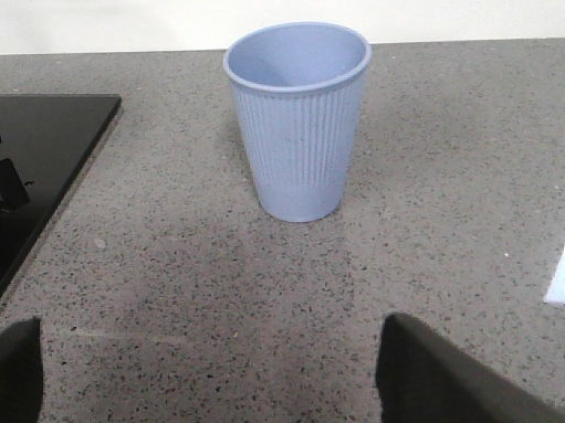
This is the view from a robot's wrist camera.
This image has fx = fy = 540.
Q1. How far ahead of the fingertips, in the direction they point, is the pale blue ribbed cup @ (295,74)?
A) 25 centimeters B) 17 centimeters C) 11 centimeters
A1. A

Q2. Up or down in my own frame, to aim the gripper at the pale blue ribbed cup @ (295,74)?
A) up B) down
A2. A

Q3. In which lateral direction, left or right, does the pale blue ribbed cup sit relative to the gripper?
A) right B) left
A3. A

